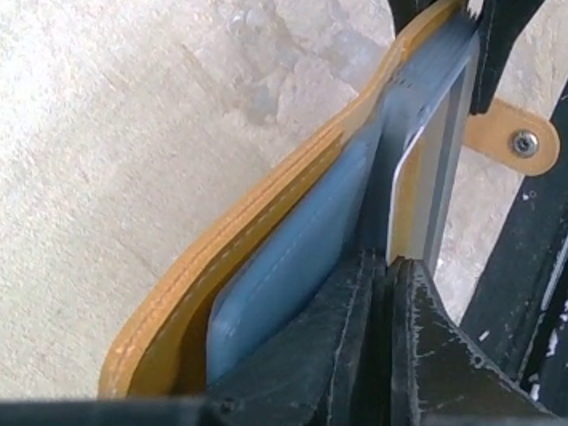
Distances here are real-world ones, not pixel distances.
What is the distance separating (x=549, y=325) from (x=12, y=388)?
0.599 ft

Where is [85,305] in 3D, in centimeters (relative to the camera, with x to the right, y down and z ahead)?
(-5.6, 2.6, 22.0)

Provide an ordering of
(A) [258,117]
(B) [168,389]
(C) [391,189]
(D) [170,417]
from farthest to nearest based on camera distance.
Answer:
(A) [258,117]
(C) [391,189]
(B) [168,389]
(D) [170,417]

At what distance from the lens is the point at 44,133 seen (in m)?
0.230

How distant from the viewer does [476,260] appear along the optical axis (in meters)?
0.259

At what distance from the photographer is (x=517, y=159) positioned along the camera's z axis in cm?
22.8

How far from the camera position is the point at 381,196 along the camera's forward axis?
0.130 metres

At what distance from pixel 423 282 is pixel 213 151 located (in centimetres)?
13.7

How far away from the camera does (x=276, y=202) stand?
0.370 ft

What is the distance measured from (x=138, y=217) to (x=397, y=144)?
0.119m

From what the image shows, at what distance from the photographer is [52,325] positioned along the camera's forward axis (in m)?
0.216

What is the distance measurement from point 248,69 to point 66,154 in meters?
0.068

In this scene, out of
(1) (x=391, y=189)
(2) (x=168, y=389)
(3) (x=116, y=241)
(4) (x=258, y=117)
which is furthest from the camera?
(4) (x=258, y=117)

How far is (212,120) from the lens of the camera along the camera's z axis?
0.246 meters

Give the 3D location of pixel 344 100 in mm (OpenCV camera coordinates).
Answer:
(24, -43, 263)

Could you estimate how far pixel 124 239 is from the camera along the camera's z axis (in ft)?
0.746

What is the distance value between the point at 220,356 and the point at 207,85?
16.5 cm

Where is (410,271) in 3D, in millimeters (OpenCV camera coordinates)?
(23, 11, 127)

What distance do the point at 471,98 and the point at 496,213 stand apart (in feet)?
0.285

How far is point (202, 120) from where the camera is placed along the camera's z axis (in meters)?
0.245

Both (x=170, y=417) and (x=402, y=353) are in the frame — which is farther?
(x=402, y=353)

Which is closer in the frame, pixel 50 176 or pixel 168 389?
pixel 168 389

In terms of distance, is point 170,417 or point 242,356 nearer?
point 170,417
